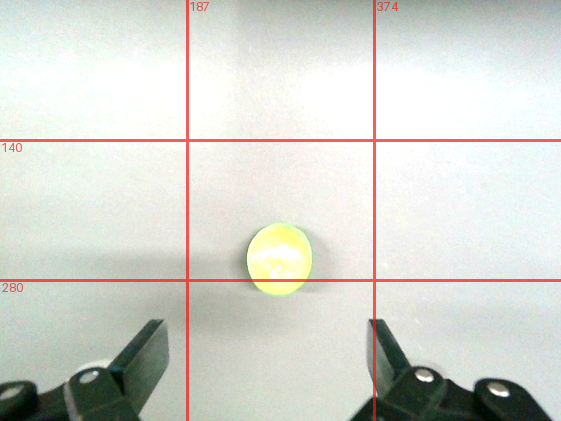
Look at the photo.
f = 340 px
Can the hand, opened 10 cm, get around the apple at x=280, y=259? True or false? True.
